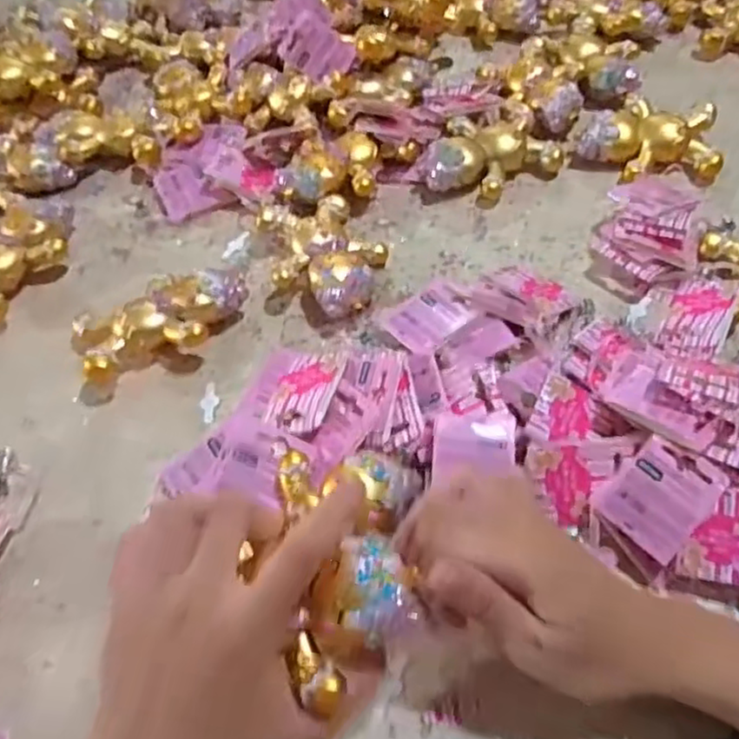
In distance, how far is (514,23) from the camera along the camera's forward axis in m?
0.643

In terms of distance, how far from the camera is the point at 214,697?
28.3 cm

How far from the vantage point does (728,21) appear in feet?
1.980

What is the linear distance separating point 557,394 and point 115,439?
273 millimetres

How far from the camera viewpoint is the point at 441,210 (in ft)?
1.731

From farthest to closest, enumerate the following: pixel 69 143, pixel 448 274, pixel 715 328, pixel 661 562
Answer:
pixel 69 143, pixel 448 274, pixel 715 328, pixel 661 562

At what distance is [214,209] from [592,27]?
0.395 m

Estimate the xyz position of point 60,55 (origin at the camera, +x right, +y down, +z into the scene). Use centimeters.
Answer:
(-27.1, -27.8, 61.1)

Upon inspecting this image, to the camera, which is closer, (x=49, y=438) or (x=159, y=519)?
(x=159, y=519)

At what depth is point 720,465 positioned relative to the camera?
0.355 m

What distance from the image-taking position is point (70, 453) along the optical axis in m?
0.439

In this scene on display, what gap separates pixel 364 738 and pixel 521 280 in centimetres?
28.8

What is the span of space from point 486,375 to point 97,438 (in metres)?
0.245

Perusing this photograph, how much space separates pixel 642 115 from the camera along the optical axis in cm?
53.9

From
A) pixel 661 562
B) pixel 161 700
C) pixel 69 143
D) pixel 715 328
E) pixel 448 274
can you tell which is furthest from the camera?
pixel 69 143

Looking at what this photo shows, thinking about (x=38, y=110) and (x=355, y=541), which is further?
(x=38, y=110)

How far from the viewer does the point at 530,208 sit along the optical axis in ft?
1.720

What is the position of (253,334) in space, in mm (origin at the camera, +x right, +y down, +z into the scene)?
(-79, -25, 479)

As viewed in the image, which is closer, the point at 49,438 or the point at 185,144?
the point at 49,438

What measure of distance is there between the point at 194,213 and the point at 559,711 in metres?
0.423

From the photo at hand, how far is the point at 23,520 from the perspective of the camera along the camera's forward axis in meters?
0.417

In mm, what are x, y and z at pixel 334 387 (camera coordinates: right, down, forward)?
(-20, 10, 418)

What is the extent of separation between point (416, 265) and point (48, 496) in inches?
11.04
